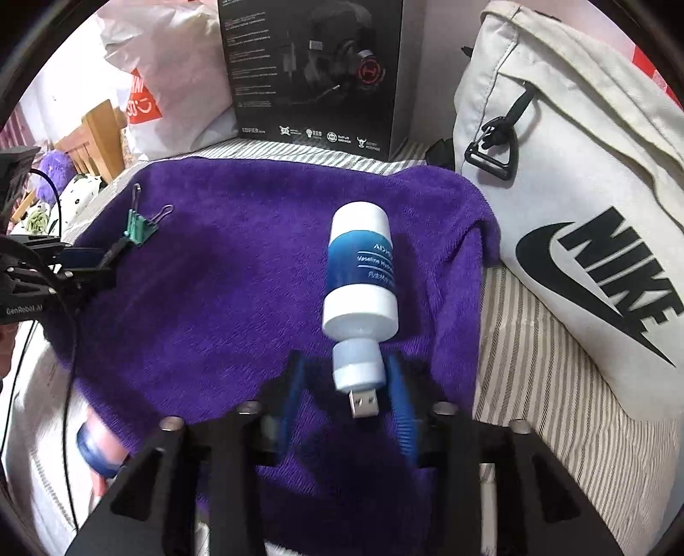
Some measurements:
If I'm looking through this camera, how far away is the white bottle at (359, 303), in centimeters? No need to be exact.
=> 11
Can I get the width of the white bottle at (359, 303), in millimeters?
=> 33
